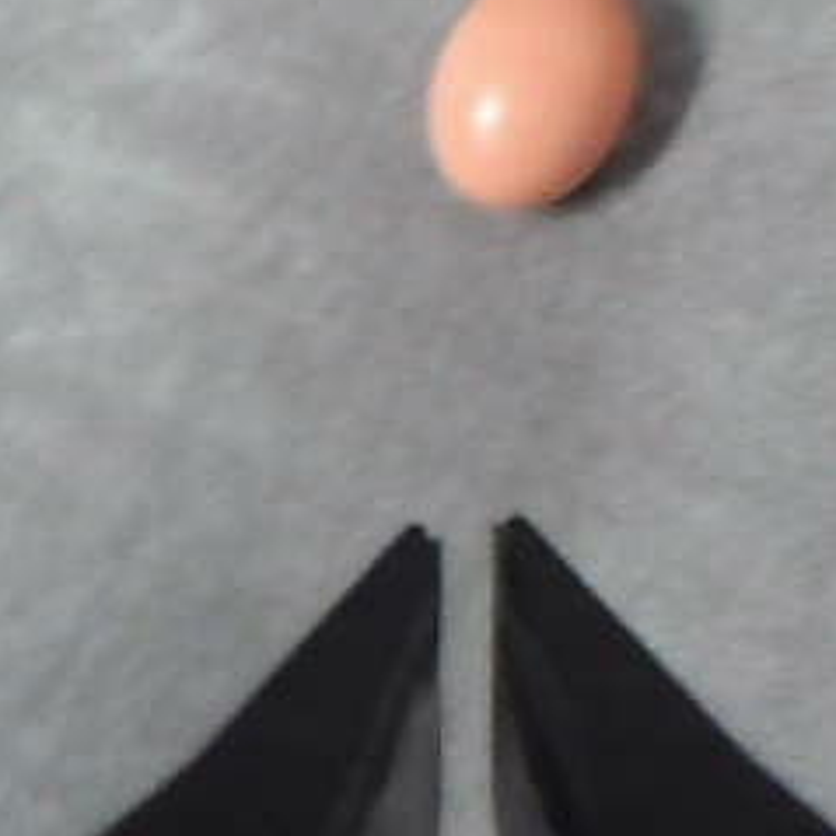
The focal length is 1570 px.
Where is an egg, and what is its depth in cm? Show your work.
Position in the image: (536, 82)
Opposite edges: (444, 42), (620, 129)
Size in pixels = √((620 - 444)² + (129 - 42)²) = 196 px
Physical size ≈ 4.4 cm
Depth = focal length · physical size / size in pixels = 1570 · 4.4 / 196 = 35.2 cm
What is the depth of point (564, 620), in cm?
10.2
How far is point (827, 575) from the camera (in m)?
0.299
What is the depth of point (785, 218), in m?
0.333
